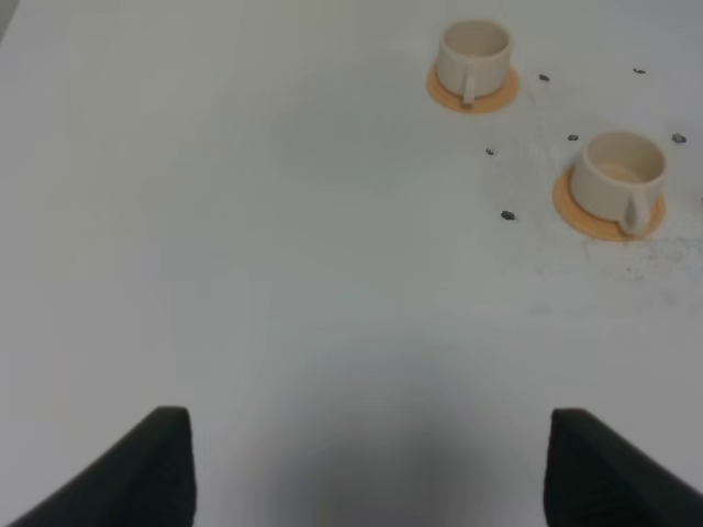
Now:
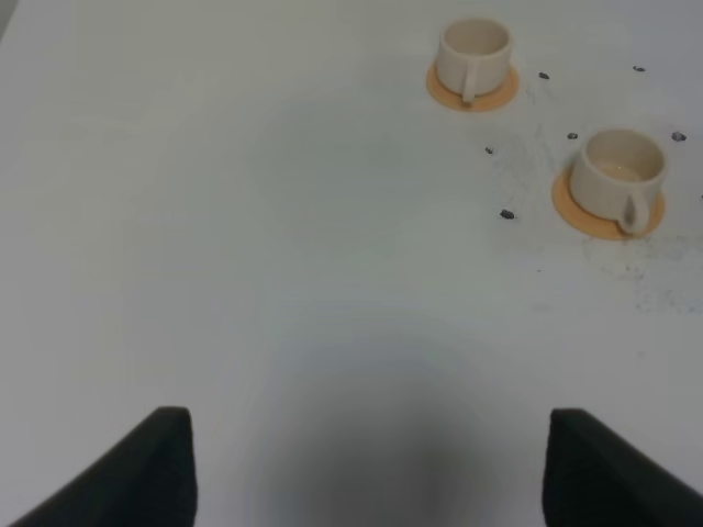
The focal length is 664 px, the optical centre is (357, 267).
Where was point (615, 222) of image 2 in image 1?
[616, 223]
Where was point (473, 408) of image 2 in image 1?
[474, 409]
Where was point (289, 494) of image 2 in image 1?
[289, 495]
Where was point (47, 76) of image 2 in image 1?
[48, 76]
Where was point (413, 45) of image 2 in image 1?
[414, 47]
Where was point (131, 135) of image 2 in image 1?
[131, 136]
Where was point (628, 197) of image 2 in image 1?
[629, 198]
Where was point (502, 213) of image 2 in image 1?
[503, 214]
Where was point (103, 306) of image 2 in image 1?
[103, 307]
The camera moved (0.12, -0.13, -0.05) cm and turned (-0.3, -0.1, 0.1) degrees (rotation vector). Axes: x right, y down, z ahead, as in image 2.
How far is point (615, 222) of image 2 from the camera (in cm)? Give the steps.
Same point in image 1: (616, 223)
Lens distortion: small
Corrected for the turn = (616, 223) rotated by (0.3, 0.1, -0.1) degrees = (617, 219)
Shift in y = 219 − 222 = -3 px, too small to triangulate
Depth by eye ≈ 43.3 cm
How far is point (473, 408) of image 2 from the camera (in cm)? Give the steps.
Same point in image 1: (474, 409)
Lens distortion: small
Corrected for the turn = (474, 409) rotated by (0.3, 0.1, -0.1) degrees = (475, 405)
Shift in y = 405 − 408 = -3 px, too small to triangulate
Depth by eye ≈ 36.7 cm
